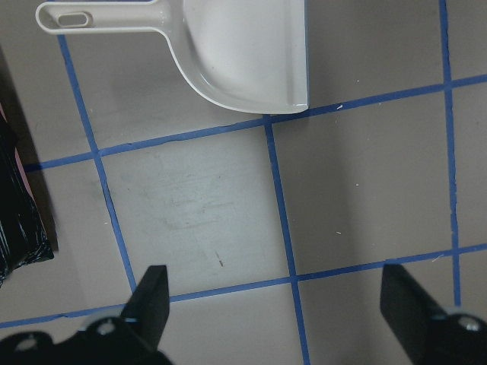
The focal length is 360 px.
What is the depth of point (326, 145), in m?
0.481
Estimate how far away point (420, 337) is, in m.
0.110
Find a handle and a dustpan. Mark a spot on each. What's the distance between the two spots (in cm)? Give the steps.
Handle: pixel (107, 17), depth ≈ 38.2 cm
Dustpan: pixel (239, 49), depth ≈ 44.9 cm
Offset across the image ≈ 14.0 cm
Depth offset = 44.9 - 38.2 = 6.7 cm
Straight-line distance = √(offset across the image² + depth offset²) = √(14.0² + 6.7²) = 15.5 cm
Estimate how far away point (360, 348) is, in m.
0.555
